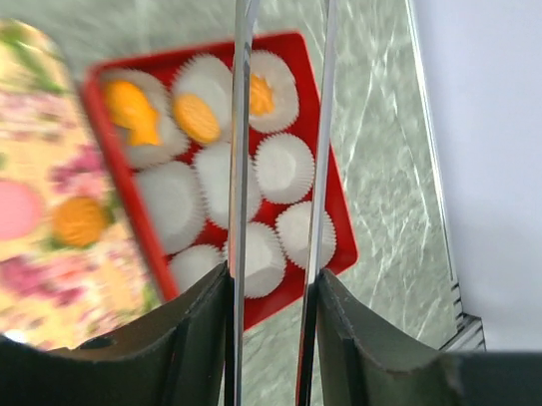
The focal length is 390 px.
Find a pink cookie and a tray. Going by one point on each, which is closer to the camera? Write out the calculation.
Pink cookie: at (6, 205), depth ≈ 29.6 cm
Tray: at (287, 45), depth ≈ 38.4 cm
Compare the depths: 29.6 < 38.4
Closer: pink cookie
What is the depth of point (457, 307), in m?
0.692
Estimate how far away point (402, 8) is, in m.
0.536
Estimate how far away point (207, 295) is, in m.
0.110
